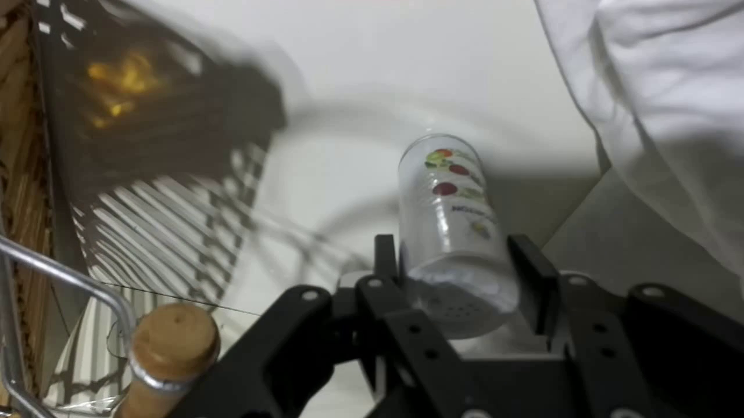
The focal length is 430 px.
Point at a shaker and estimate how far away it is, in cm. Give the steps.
Pixel: (447, 197)
Edges: (399, 250), (497, 224)
Span in pixels = sqrt((497 - 399)**2 + (250 - 224)**2) = 101 px
True span ~ 3.7 cm
Distance from the camera = focal length * true span / span in pixels = 430 * 3.7 / 101 = 15.8 cm
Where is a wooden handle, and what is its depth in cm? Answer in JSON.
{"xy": [174, 342], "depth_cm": 10.7}
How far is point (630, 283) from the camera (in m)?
0.240
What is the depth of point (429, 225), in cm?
15.2
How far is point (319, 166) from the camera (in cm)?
22.3
